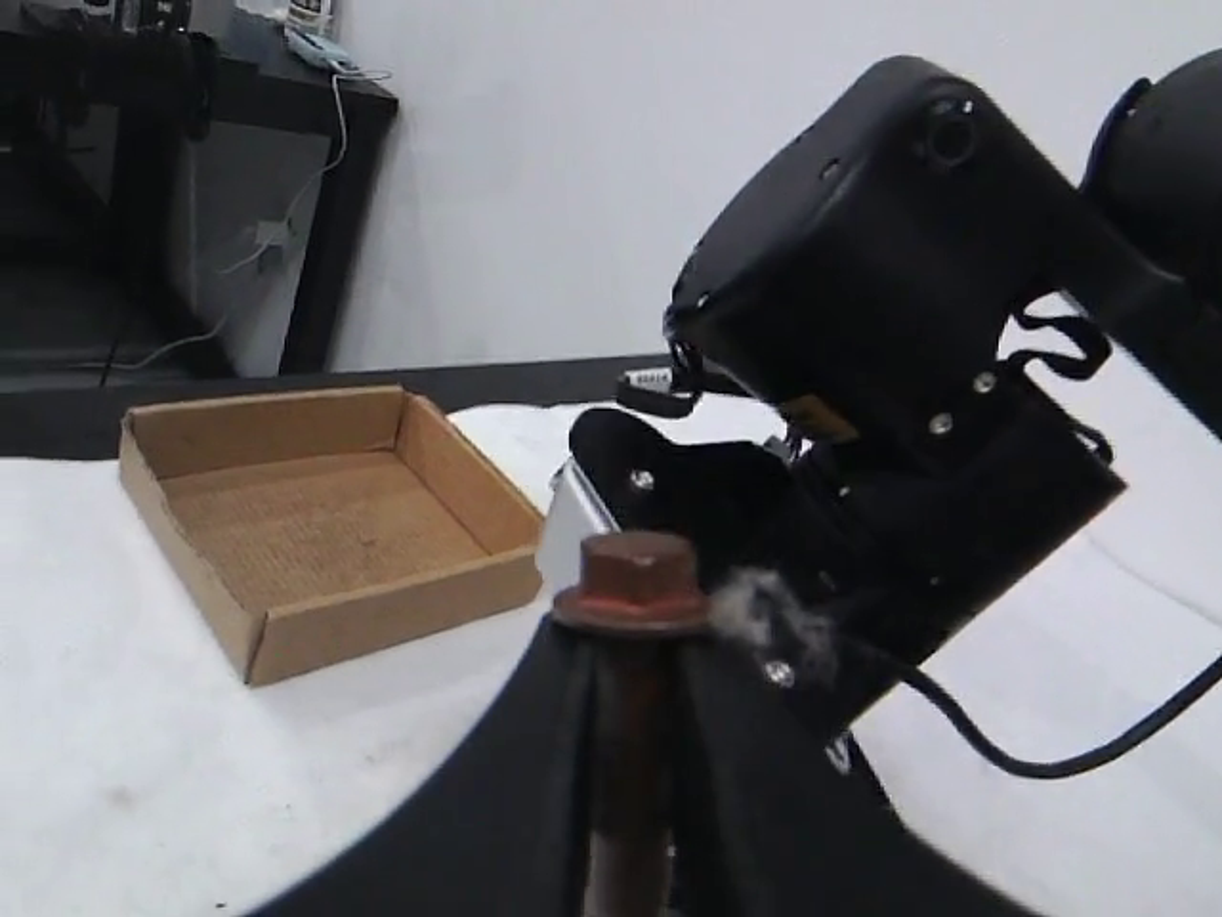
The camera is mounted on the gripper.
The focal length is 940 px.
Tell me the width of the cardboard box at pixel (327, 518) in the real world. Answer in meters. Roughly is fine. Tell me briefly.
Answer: The cardboard box at pixel (327, 518) has a width of 0.17 meters.
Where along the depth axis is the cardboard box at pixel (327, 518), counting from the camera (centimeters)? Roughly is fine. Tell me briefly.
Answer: The camera sees the cardboard box at pixel (327, 518) at a depth of 49 centimeters.
